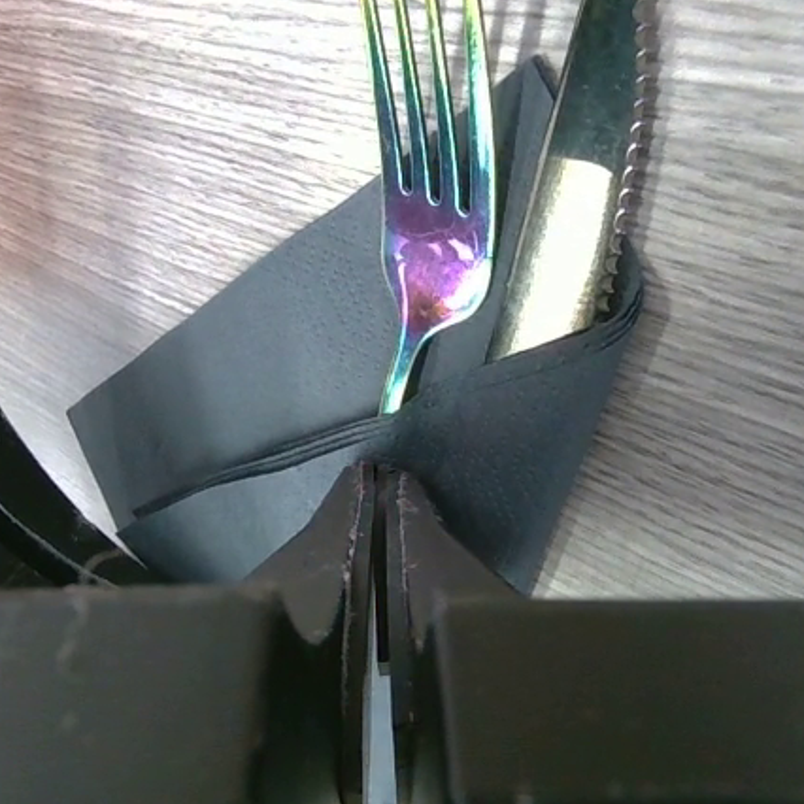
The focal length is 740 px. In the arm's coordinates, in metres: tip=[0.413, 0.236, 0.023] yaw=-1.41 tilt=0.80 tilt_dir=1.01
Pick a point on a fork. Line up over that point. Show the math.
Fork: pixel (438, 233)
Spot straight below the gripper: (410, 474)
Error right in the picture ≈ 0.011 m
Error up in the picture ≈ 0.052 m
Picture right, in the arm's axes = (cos(yaw), sin(yaw)) = (cos(-1.41), sin(-1.41)) = (0.160, -0.987)
Picture up, in the arm's axes = (-sin(yaw), cos(yaw)) = (0.987, 0.160)
Move = error right × picture right + error up × picture up = 0.011 × (0.160, -0.987) + 0.052 × (0.987, 0.160) = (0.053, -0.003) m
Target = tip + move = (0.413, 0.236) + (0.053, -0.003) = (0.466, 0.233) m
Length of the move = √(0.053² + (-0.003)²) = 0.053 m
Already lined up (within 0.02 m)? 0.053 ≥ 0.02, so no
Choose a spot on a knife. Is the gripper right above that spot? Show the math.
Knife: pixel (576, 221)
Spot straight below the gripper: (410, 474)
Error right in the picture ≈ 0.035 m
Error up in the picture ≈ 0.056 m
Picture right, in the arm's axes = (cos(yaw), sin(yaw)) = (cos(-1.41), sin(-1.41)) = (0.160, -0.987)
Picture up, in the arm's axes = (-sin(yaw), cos(yaw)) = (0.987, 0.160)
Move = error right × picture right + error up × picture up = 0.035 × (0.160, -0.987) + 0.056 × (0.987, 0.160) = (0.061, -0.026) m
Target = tip + move = (0.413, 0.236) + (0.061, -0.026) = (0.474, 0.210) m
Length of the move = √(0.061² + (-0.026)²) = 0.066 m
Lined up (within 0.02 m)? 0.066 ≥ 0.02, so no
